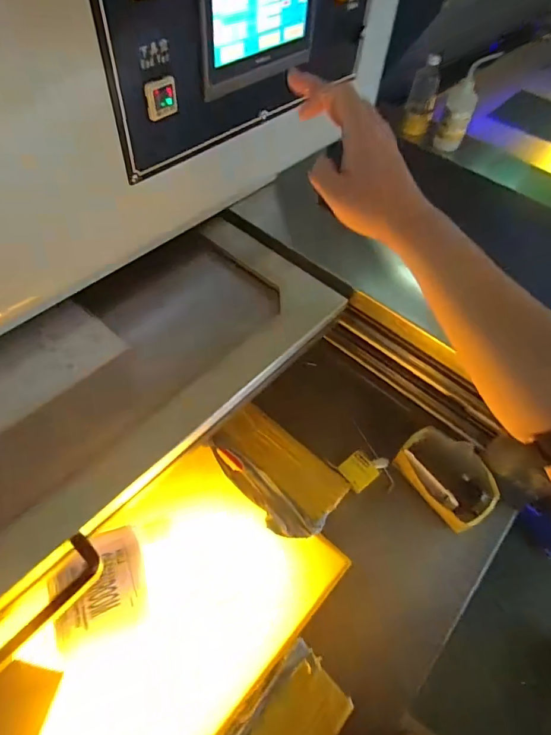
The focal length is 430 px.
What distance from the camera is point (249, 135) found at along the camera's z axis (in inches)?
26.06

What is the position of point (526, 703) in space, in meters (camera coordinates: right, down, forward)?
(0.457, 0.612, 0.792)

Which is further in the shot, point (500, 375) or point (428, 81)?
point (428, 81)

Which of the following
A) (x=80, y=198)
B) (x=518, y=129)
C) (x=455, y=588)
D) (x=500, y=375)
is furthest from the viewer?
(x=518, y=129)

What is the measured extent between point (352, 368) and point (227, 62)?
0.667 meters

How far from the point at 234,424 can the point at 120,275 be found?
0.398m

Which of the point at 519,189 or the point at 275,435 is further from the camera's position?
the point at 519,189

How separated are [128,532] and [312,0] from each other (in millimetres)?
864

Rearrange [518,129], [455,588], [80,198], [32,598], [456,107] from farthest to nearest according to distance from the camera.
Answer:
[518,129] → [456,107] → [455,588] → [32,598] → [80,198]

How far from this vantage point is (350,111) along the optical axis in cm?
34.8

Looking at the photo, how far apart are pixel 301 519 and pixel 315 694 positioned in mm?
291

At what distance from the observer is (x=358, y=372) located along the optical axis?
1006mm

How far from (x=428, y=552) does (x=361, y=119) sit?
867mm

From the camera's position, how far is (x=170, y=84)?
1.473 ft

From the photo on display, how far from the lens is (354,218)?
375mm

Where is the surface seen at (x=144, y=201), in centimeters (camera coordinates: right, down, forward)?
(-20.3, -25.8, 67.5)

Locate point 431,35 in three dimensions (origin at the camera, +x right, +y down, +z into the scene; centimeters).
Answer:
(39.5, -84.3, 110.2)

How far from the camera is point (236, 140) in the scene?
0.664 metres

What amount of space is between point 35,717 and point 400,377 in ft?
2.810

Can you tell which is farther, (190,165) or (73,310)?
(73,310)

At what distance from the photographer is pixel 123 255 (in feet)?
2.253

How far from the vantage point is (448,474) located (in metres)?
0.946

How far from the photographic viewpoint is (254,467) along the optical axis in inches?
37.33
